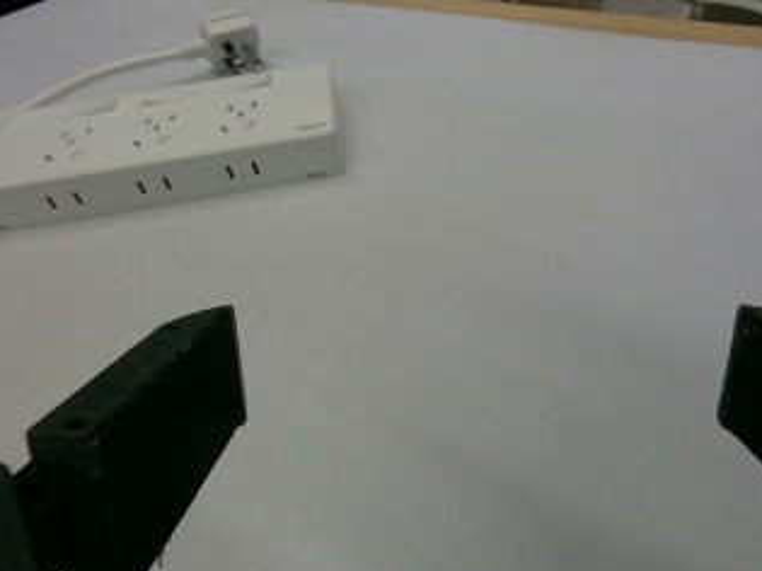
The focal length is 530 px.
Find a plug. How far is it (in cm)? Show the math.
Location: (228, 30)
Edge pixels: (206, 48), (258, 36)
Size in pixels = sqrt((258 - 206)**2 + (48 - 36)**2) = 53 px
True size ~ 3.5 cm
Distance from the camera = focal length * true size / size in pixels = 530 * 3.5 / 53 = 35.0 cm
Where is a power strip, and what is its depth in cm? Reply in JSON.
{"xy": [117, 153], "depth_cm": 25.7}
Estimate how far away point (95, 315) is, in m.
0.21
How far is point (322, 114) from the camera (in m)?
0.27
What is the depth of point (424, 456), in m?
0.16
